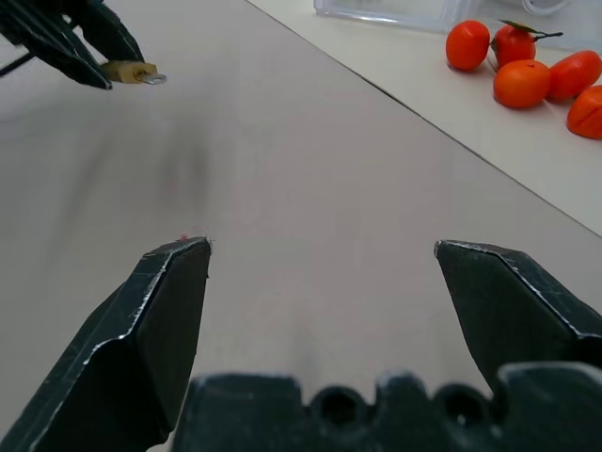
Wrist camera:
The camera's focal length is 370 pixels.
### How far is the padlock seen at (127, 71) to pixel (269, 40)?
Around 0.221 m

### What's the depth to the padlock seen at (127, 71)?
Around 0.197 m

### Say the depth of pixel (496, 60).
Around 0.340 m

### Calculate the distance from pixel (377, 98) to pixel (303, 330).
Around 0.213 m

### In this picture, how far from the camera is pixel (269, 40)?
Around 0.380 m

